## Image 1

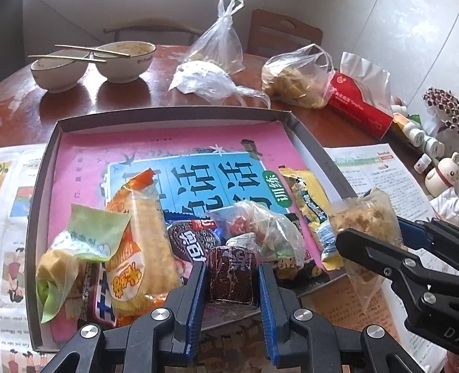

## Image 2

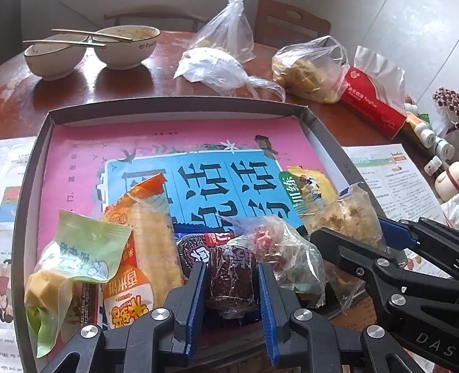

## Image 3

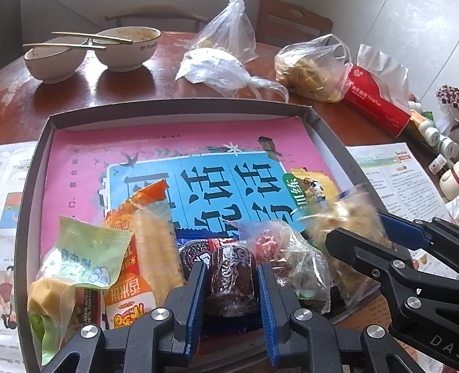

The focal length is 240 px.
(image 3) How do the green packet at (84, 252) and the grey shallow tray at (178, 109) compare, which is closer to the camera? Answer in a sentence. Of the green packet at (84, 252) and the grey shallow tray at (178, 109), nearest the camera position is the green packet.
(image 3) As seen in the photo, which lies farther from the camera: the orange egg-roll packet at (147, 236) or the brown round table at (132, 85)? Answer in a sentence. For the orange egg-roll packet at (147, 236) versus the brown round table at (132, 85), the deeper object is the brown round table.
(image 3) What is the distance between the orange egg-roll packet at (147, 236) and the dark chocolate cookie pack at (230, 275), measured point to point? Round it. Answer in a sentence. Going straight from the orange egg-roll packet at (147, 236) to the dark chocolate cookie pack at (230, 275) covers 5 cm.
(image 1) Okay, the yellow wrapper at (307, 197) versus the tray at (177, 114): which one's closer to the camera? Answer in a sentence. Looking at the yellow wrapper at (307, 197) and the tray at (177, 114), what sits nearer the lens is the yellow wrapper.
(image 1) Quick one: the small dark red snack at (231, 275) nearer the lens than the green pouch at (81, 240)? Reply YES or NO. YES
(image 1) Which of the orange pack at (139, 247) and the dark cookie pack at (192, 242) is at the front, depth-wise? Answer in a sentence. Of the two, the orange pack at (139, 247) and the dark cookie pack at (192, 242), the one nearest the camera is the orange pack.
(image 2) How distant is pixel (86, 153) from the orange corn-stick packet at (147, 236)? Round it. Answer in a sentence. The distance of the orange corn-stick packet at (147, 236) from pixel (86, 153) is about 13 cm.
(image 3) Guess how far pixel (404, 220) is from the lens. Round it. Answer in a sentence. Looking through the camera, pixel (404, 220) is about 13 cm away.
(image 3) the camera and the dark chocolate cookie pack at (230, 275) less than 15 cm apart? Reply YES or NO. YES
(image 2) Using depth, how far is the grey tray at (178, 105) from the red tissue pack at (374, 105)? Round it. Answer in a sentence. The distance separating the grey tray at (178, 105) and the red tissue pack at (374, 105) is roughly 40 cm.
